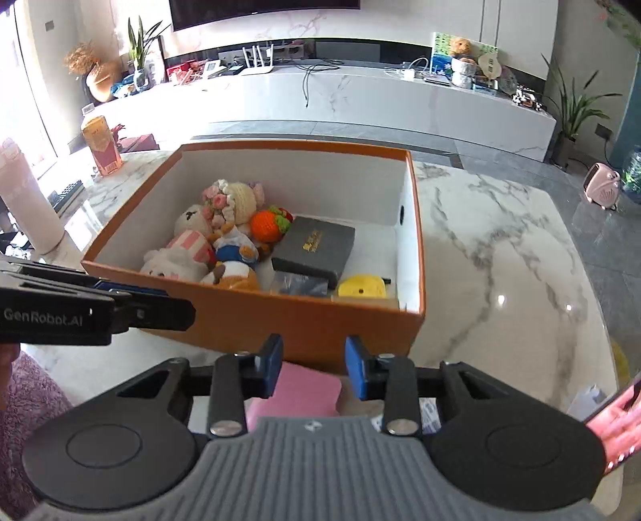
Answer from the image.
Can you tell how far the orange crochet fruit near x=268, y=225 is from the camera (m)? about 0.347 metres
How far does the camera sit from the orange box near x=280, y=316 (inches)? about 8.0 inches
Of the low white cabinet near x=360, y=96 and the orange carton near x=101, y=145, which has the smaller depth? the orange carton
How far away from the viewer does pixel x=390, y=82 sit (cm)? about 133.3 centimetres
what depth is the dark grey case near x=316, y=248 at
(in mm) about 324 millimetres
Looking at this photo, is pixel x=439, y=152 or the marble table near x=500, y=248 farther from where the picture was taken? pixel x=439, y=152
